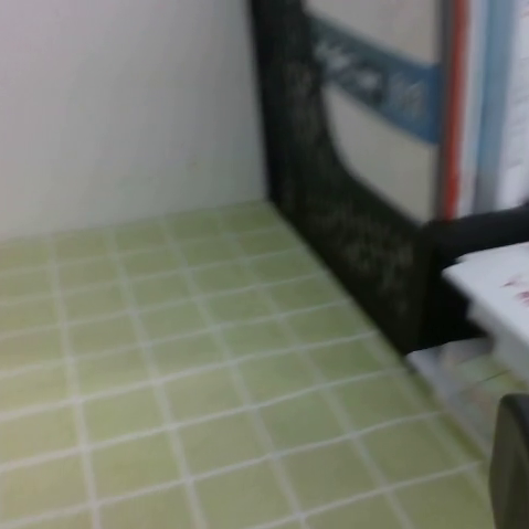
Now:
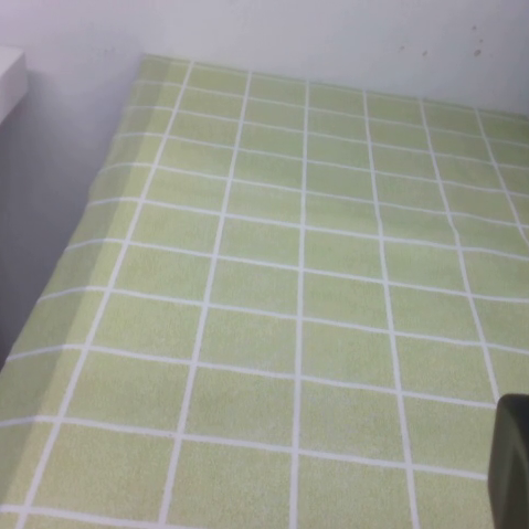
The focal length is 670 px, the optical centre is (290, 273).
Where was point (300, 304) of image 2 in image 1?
[91, 492]
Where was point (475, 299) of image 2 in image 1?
[259, 409]
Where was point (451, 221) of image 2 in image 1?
[217, 336]
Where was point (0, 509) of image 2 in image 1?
out of view
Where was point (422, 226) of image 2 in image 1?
[192, 353]
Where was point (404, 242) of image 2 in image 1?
[179, 377]
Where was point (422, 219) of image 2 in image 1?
[190, 345]
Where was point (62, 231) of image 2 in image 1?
out of view
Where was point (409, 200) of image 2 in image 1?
[174, 329]
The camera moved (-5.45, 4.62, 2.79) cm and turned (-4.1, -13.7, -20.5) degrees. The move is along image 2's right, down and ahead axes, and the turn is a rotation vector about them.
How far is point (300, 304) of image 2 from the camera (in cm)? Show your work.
Match in image 1: (91, 492)
Lens distortion: small
With the camera's turn undone = (91, 492) rotated by (4.1, 13.7, 20.5) degrees = (205, 381)
Disparity in x = 205 - 300 = -95 px
Pixels from centre = 205 - 290 = -85 px
Depth = (focal length * move right - pixels from centre * move ahead) / disparity = (670 * (-5.45) - (-85) * 2.79) / (-95) = (-3651.5 - (-237.15)) / (-95) = -3414.35 / (-95) = 35.9 cm
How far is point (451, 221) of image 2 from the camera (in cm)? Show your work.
Match in image 1: (217, 336)
Lens distortion: small
With the camera's turn undone = (217, 336) rotated by (4.1, 13.7, 20.5) degrees = (366, 288)
Disparity in x = 366 - 451 = -85 px
Pixels from centre = 366 - 290 = 76 px
Depth = (focal length * move right - pixels from centre * move ahead) / disparity = (670 * (-5.45) - 76 * 2.79) / (-85) = (-3651.5 - 212.04) / (-85) = -3863.54 / (-85) = 45.5 cm
